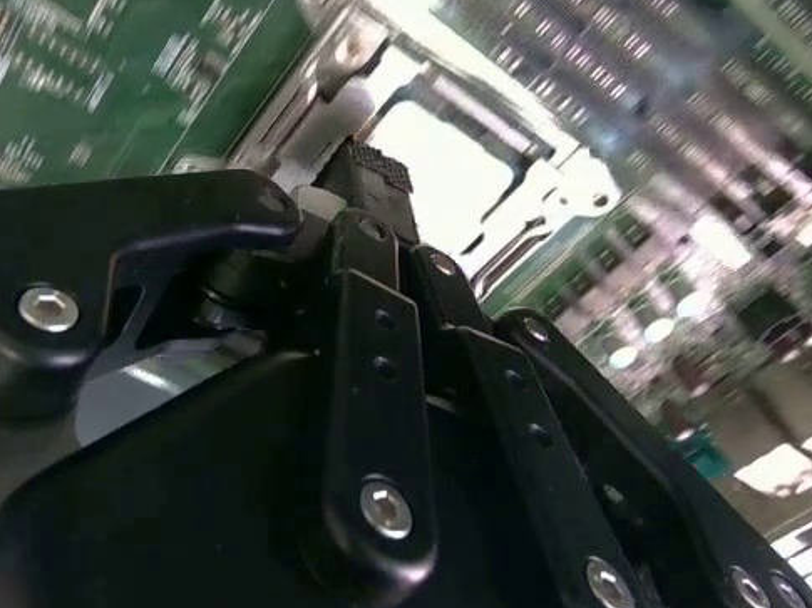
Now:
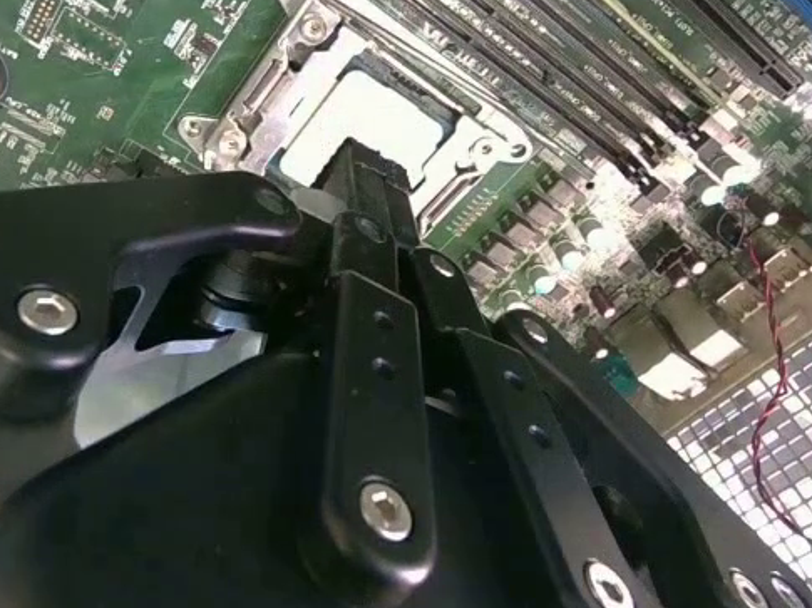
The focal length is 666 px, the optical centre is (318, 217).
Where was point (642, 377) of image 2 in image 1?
[741, 471]
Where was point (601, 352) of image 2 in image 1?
[686, 433]
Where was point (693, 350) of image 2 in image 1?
[807, 440]
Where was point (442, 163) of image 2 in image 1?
[507, 216]
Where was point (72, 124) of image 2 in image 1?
[38, 170]
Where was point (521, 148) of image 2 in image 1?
[603, 197]
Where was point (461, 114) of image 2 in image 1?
[532, 157]
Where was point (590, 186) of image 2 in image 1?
[684, 241]
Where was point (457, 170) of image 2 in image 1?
[524, 224]
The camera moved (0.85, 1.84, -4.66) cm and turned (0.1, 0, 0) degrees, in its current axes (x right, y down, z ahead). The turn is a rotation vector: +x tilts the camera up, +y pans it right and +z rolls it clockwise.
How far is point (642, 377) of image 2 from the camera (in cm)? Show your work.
In image 1: (741, 471)
Lens distortion: small
Without the rotation = (741, 471) rotated by (-0.1, 0, 0) degrees = (741, 472)
Shift in x = 741 - 642 = 99 px
Pixels from centre = 741 - 318 = 423 px
Depth = (focal length * move right - pixels from centre * move ahead) / shift = (666 * 0.85 - 423 * (-4.66)) / 99 = (566.1 - (-1971.18)) / 99 = 2537.28 / 99 = 25.6 cm
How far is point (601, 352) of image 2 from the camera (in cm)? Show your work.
In image 1: (686, 433)
Lens distortion: small
Without the rotation = (686, 433) rotated by (-0.1, 0, 0) degrees = (686, 434)
Shift in x = 686 - 601 = 85 px
Pixels from centre = 686 - 318 = 368 px
Depth = (focal length * move right - pixels from centre * move ahead) / shift = (666 * 0.85 - 368 * (-4.66)) / 85 = (566.1 - (-1714.88)) / 85 = 2280.98 / 85 = 26.8 cm
